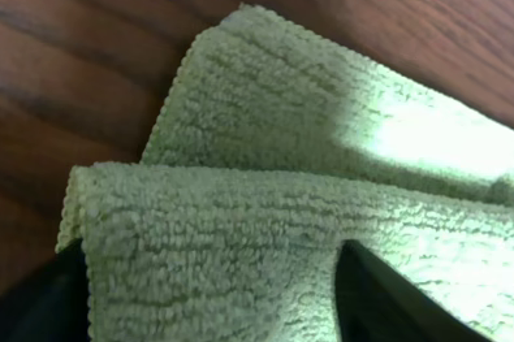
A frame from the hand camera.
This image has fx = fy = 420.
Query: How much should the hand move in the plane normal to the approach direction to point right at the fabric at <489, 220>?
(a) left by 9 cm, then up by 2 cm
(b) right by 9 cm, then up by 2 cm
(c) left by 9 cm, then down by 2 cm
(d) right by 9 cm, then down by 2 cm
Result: d
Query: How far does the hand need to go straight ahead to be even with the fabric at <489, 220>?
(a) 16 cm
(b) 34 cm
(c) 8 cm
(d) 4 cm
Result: d
